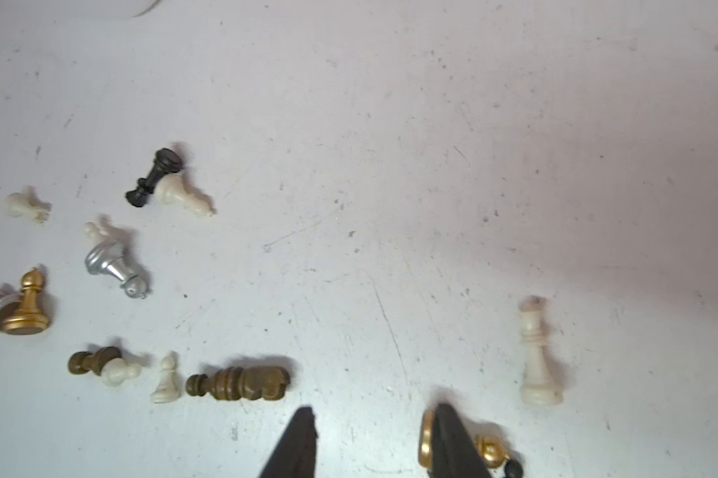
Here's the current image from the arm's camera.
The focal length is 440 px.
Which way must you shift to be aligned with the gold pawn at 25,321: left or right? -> left
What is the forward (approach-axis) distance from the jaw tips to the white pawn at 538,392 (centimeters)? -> 7.5
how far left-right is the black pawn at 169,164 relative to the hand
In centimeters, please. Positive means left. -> 13.7
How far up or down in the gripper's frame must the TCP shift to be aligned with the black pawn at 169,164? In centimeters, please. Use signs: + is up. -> -3.3
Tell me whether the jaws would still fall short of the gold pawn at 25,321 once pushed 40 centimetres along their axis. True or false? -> False.
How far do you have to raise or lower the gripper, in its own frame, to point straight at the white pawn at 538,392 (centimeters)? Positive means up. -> -8.3
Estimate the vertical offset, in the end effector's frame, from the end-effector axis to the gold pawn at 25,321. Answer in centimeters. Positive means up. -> -12.6
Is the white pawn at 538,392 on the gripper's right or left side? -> right
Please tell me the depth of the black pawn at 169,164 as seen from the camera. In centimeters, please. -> 28.7
